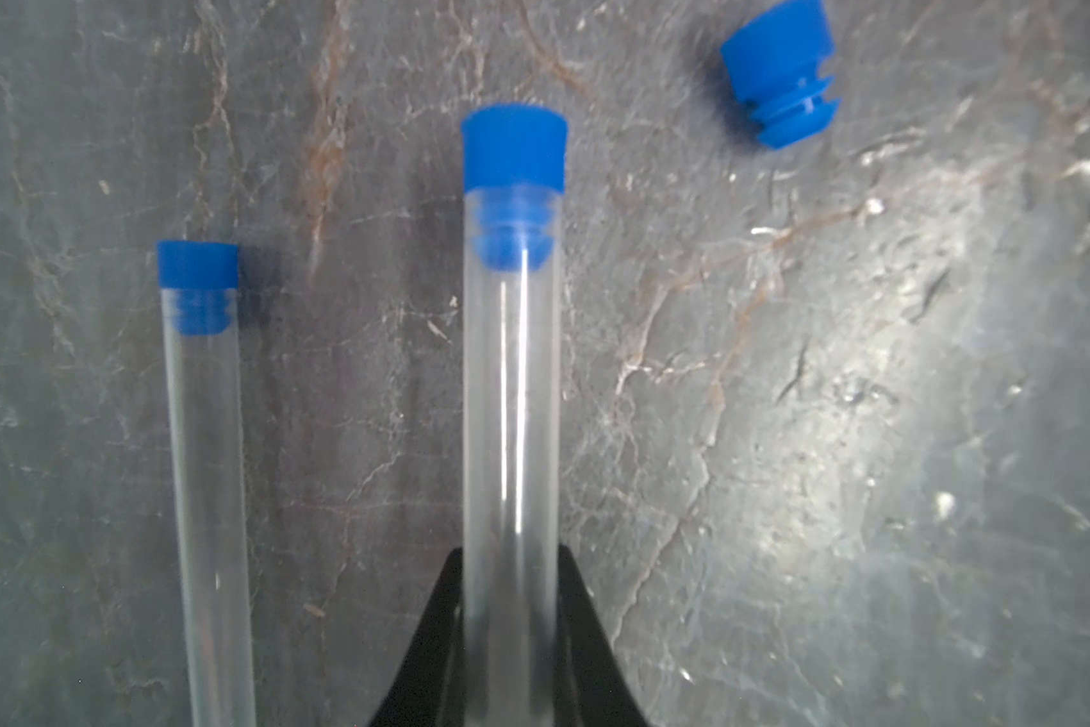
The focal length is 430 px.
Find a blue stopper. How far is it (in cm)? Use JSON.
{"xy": [780, 47], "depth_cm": 7.4}
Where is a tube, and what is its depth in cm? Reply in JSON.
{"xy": [198, 279], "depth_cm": 10.0}
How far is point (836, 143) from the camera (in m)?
0.083
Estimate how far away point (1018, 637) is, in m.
0.085
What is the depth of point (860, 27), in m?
0.081
